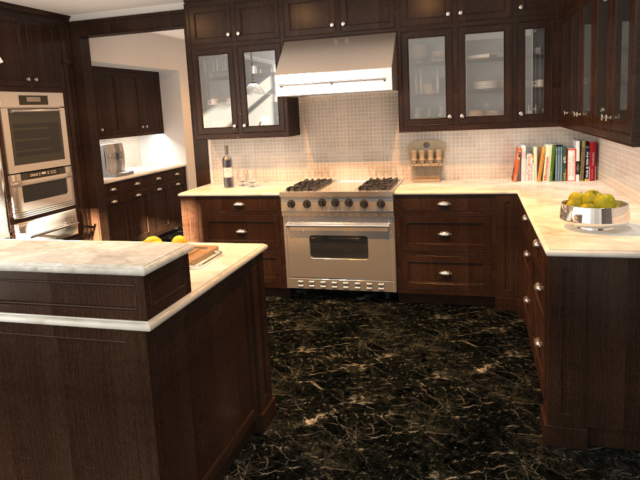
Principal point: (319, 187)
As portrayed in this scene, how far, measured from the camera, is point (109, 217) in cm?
600

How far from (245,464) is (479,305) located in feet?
7.82

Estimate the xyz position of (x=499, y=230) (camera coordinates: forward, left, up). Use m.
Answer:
(4.06, -1.32, -0.32)

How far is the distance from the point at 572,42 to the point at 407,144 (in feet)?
5.17

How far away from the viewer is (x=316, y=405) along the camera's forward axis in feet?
9.60

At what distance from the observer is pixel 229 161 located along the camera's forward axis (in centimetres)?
484

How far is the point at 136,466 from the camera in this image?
1.88 meters

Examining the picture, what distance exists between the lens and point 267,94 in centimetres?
472

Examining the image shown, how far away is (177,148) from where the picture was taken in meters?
7.57

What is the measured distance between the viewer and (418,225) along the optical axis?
4.24 meters

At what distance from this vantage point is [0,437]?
203cm

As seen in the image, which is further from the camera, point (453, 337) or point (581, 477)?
point (453, 337)

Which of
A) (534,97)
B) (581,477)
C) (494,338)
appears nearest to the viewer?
(581,477)

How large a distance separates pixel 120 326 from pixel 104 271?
186 millimetres

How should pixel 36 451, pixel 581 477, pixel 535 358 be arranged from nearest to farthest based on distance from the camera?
pixel 36 451
pixel 581 477
pixel 535 358

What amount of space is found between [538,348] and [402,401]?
0.79m

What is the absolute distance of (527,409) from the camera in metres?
2.79

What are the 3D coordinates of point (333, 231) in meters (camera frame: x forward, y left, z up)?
(4.39, -0.11, -0.35)

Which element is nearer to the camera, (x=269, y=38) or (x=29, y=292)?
(x=29, y=292)

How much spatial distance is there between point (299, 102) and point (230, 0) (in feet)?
3.41

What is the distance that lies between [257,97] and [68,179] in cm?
214

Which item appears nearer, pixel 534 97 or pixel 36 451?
pixel 36 451

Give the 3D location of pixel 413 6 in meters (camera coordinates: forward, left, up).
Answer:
(4.30, -0.73, 1.41)
